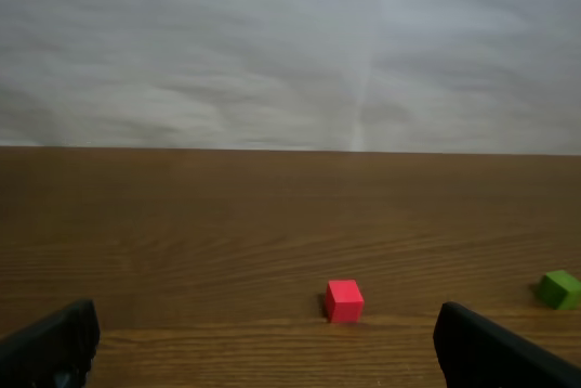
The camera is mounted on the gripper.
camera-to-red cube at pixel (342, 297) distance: 31cm
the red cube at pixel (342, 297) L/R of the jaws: right
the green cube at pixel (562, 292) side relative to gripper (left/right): right
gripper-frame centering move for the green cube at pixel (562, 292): 29cm to the right, 16cm down
